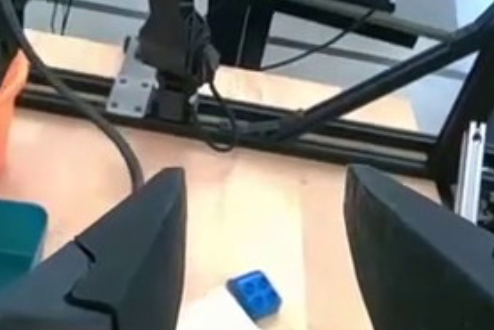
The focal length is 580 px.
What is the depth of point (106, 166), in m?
0.69
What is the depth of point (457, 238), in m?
0.07
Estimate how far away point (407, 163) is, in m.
0.77
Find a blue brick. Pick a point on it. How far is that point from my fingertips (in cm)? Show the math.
Where the fingertips would meet: at (261, 185), depth ≈ 11.0 cm
Blue brick: at (252, 291), depth ≈ 55.4 cm
Ahead = object depth - fingertip depth = 55.4 - 11.0 = 44.4 cm
Right of the fingertips ≈ 3.3 cm
Down from the fingertips ≈ 18.0 cm
Total distance = √(ahead² + right² + down²) = √(44.4² + 3.3² + 18.0²) = 48.0 cm
